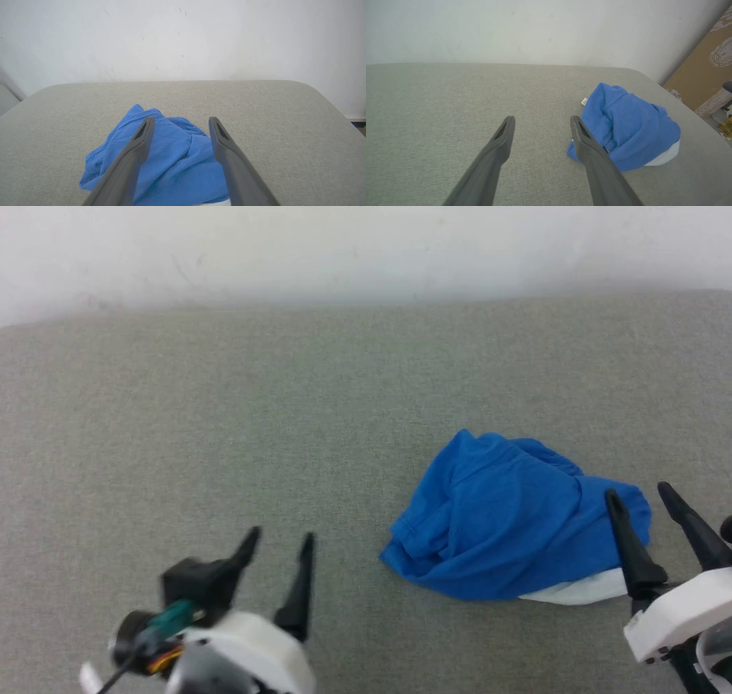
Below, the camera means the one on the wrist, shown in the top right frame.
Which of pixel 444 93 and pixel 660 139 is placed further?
pixel 444 93

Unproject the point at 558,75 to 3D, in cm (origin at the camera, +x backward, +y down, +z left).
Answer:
(-44.8, -7.9, -3.7)

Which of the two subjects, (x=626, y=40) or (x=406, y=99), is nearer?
(x=406, y=99)

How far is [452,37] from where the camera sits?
0.495 meters

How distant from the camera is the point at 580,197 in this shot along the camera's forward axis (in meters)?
0.212

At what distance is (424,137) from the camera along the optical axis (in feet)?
0.718

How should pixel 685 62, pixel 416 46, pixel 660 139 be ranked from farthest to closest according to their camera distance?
pixel 685 62 > pixel 416 46 > pixel 660 139

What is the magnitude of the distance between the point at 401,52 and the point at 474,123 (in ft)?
1.638

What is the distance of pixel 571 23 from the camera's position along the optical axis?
57.2 centimetres

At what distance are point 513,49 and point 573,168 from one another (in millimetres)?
513

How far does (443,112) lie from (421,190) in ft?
0.428

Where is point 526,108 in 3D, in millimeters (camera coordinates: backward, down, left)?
(-301, 18, 44)

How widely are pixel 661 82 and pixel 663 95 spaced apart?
0.708 meters

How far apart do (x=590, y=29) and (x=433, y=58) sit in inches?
25.52

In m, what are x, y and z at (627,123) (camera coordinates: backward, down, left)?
(-0.224, 0.037, -0.129)

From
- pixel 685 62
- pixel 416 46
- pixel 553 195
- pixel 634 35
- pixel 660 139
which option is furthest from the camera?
pixel 685 62

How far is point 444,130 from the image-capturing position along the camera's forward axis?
233 mm

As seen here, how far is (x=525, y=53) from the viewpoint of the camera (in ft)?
2.009

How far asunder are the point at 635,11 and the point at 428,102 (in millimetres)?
813

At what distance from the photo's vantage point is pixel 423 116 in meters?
0.247

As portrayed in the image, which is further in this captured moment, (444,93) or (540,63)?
(540,63)

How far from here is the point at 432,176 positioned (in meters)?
0.186

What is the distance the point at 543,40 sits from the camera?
58.9 cm
